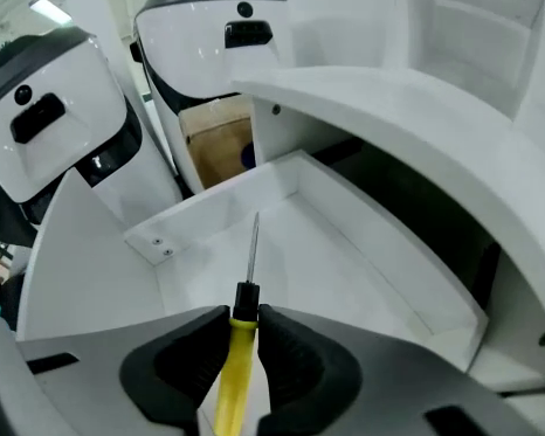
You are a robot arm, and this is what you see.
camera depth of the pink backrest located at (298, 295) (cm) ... Not in view
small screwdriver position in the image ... (236, 367)
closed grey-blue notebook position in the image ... Not visible
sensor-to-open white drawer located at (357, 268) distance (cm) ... 25.0
